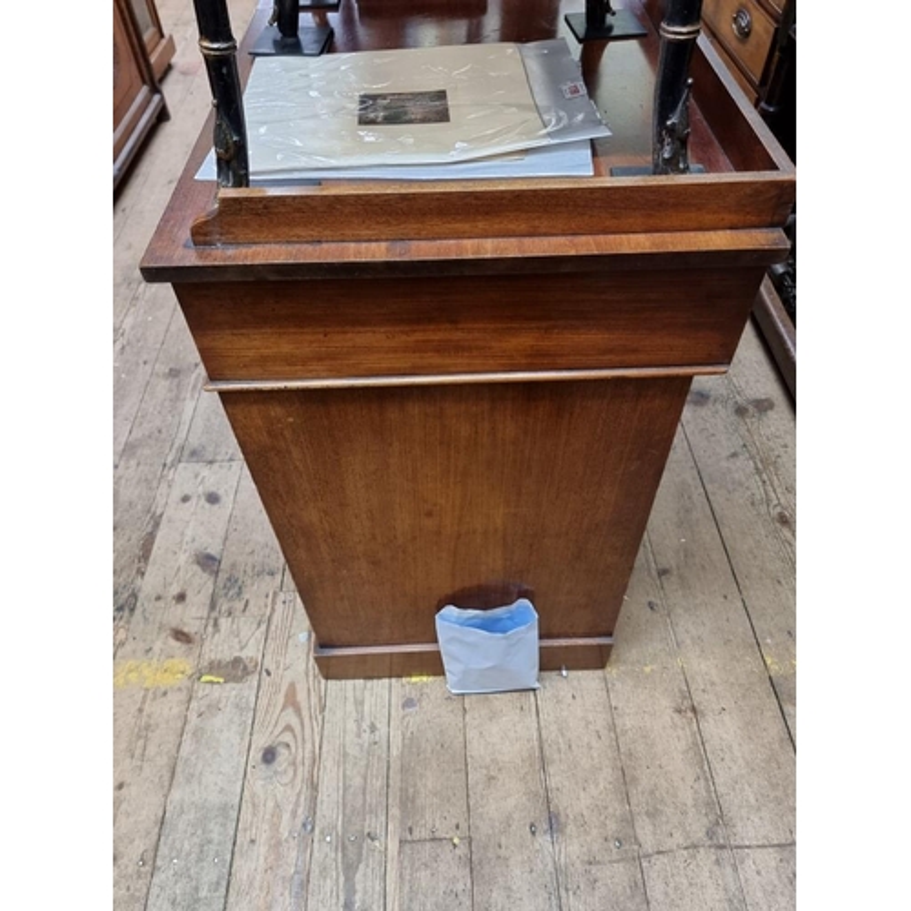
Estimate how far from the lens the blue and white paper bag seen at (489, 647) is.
1.89 m
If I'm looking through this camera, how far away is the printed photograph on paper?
1.52 m
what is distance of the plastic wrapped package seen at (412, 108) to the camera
1.52 m
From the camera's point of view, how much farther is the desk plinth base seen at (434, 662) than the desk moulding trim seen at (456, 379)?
0.54 m
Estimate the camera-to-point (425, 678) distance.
2.04 m
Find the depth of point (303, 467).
1.61 m
